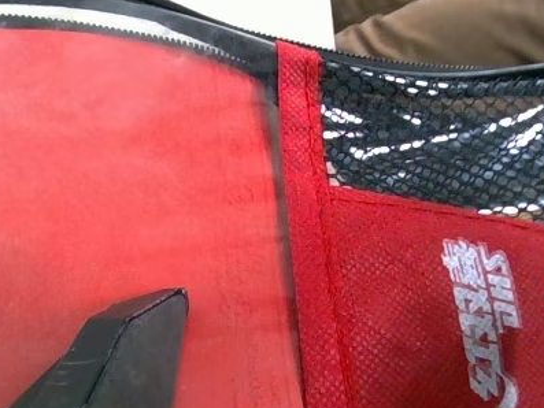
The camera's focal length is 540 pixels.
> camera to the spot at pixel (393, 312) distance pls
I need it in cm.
11.3 cm
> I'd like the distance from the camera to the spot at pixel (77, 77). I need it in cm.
14.1 cm
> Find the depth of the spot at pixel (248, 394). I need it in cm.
10.5 cm
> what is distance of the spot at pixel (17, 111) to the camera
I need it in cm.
13.1 cm
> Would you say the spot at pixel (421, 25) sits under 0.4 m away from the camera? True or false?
false
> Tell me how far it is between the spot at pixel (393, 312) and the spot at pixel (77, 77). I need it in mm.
96 mm
